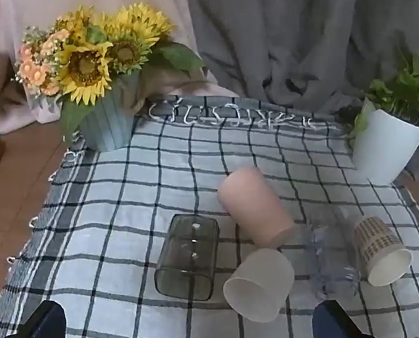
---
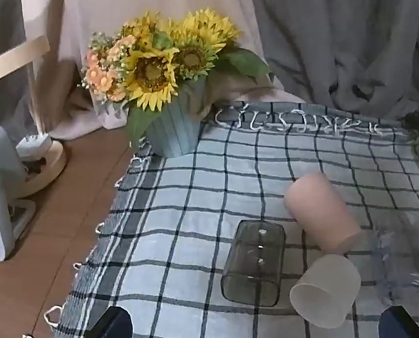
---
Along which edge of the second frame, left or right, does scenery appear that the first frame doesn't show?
left

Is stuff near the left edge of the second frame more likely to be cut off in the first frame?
yes

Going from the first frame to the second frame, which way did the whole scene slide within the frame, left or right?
right

